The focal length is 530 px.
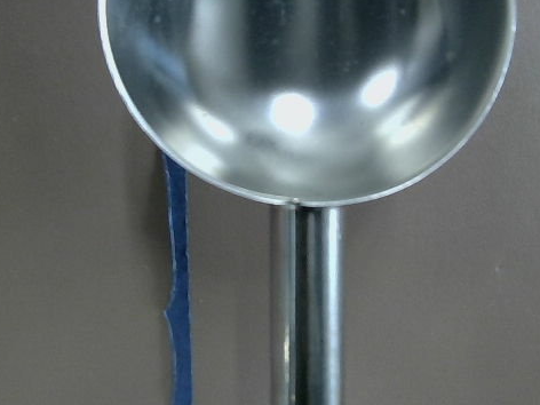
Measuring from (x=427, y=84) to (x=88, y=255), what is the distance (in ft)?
0.438

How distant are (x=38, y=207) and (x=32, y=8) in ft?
0.233

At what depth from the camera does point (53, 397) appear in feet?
0.673

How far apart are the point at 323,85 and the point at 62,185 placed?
107 mm

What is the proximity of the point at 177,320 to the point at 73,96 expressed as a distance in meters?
0.091

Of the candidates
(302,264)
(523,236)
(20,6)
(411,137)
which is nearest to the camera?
(302,264)

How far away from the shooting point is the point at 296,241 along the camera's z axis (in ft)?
0.377

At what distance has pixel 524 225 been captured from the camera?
204 mm

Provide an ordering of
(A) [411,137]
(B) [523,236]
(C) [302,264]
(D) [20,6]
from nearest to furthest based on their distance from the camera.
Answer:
(C) [302,264] < (A) [411,137] < (D) [20,6] < (B) [523,236]

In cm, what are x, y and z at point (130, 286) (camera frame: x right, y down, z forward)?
(-5.2, 3.2, 20.0)

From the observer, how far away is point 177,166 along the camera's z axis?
193 millimetres

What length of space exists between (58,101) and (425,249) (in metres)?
0.146

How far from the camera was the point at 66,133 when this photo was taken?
189 millimetres

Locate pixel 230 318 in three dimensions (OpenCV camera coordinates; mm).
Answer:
(-15, 44, 203)

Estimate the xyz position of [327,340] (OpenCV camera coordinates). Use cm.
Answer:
(1.2, 2.9, 11.4)

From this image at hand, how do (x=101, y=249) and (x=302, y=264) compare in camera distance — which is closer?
(x=302, y=264)

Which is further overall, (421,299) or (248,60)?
(421,299)

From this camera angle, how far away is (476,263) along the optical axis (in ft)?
0.674

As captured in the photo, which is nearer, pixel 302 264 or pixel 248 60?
pixel 302 264

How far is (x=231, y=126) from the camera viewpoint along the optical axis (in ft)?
0.443

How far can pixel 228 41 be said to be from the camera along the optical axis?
13.7 centimetres

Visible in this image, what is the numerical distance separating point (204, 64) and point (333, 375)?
0.081 meters

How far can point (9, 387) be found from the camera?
20.4 centimetres
